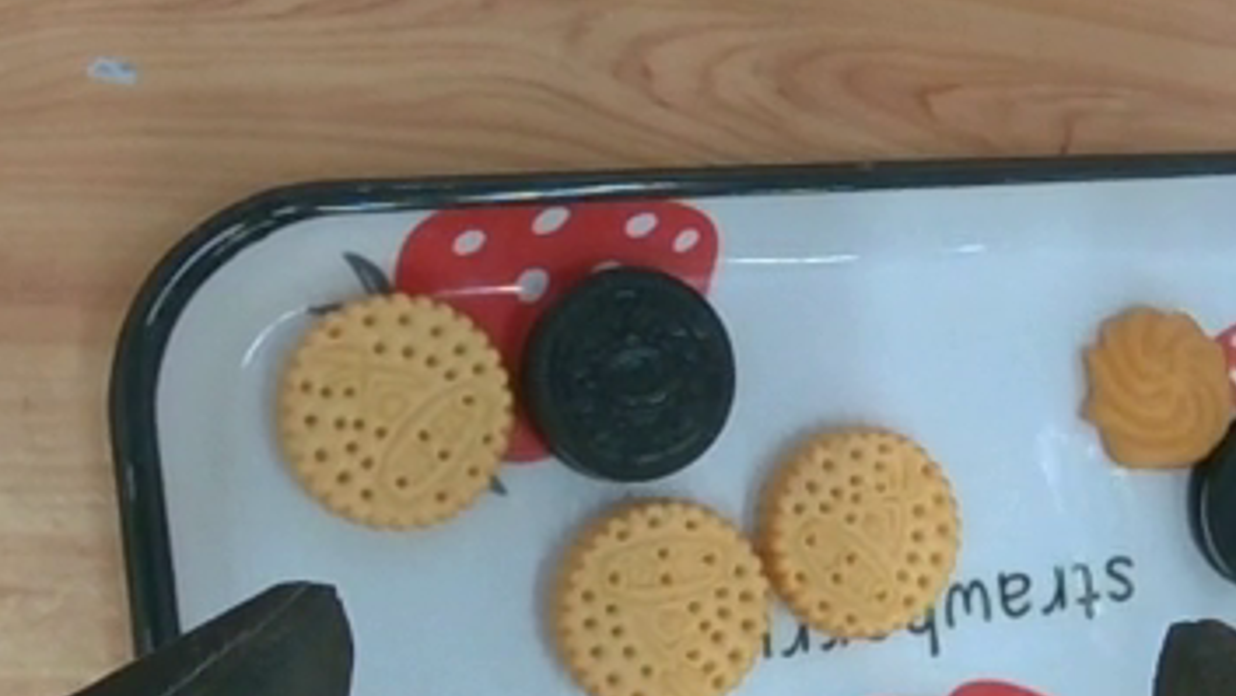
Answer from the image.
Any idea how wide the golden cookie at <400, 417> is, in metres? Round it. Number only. 0.05
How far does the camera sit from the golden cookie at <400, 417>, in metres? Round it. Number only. 0.31
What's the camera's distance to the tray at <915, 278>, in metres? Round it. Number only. 0.36
